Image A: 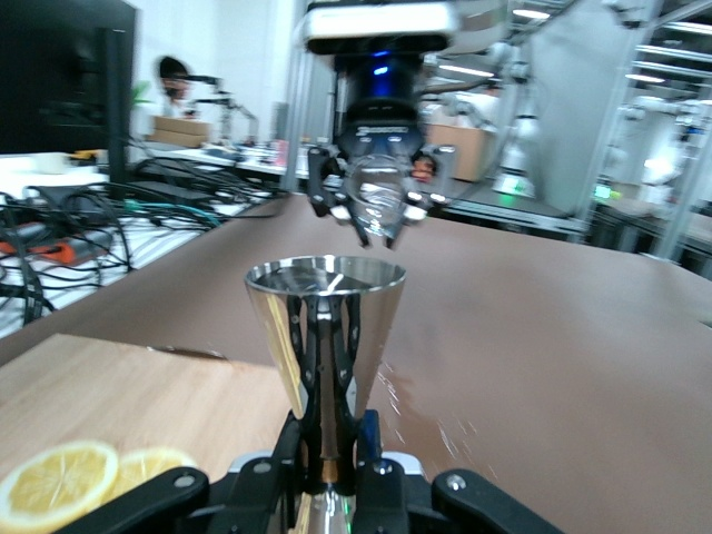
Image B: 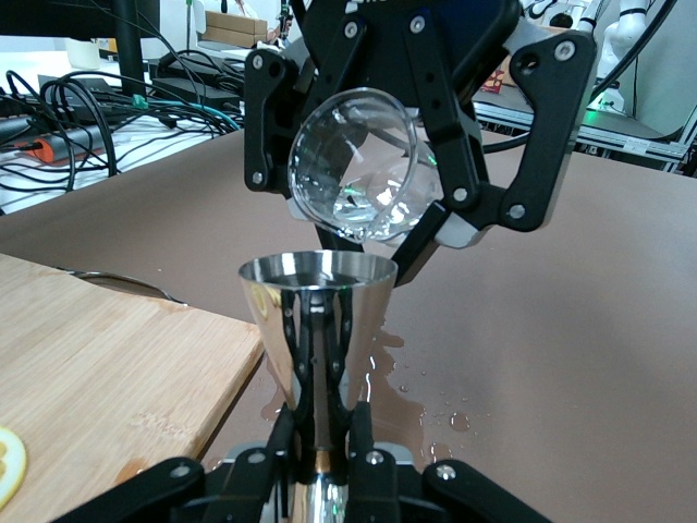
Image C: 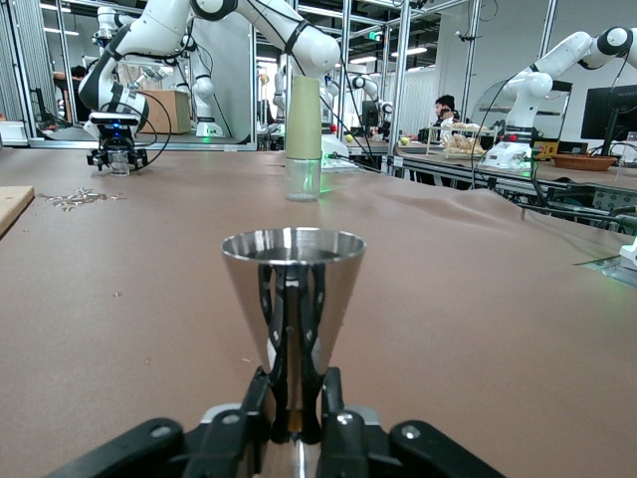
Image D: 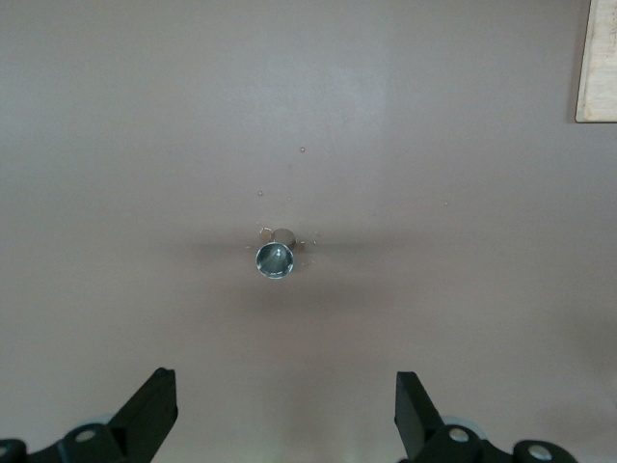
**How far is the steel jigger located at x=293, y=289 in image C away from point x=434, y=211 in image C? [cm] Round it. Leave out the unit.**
67

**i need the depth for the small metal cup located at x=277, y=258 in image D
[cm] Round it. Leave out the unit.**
51

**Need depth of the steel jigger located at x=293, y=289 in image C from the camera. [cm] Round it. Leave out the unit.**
10

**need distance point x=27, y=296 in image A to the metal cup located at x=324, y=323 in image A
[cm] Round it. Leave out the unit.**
51

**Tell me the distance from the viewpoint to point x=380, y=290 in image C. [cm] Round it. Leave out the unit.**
37

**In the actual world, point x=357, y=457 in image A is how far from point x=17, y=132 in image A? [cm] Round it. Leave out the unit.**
86

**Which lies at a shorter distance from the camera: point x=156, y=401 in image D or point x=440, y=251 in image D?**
point x=156, y=401 in image D

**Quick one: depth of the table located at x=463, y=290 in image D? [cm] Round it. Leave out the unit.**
60

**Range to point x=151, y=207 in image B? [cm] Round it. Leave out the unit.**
46

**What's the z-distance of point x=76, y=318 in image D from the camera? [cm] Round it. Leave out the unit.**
61

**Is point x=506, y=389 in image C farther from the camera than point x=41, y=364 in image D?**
no

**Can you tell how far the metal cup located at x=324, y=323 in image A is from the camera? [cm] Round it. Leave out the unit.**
10

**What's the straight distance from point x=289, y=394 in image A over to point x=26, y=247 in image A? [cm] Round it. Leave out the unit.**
63

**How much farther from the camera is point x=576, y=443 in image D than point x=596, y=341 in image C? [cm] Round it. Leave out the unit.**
37

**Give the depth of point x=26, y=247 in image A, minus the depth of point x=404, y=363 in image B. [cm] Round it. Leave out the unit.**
26

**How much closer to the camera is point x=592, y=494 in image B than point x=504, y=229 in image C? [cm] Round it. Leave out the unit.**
38

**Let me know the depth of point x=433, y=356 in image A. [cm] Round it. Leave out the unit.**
50

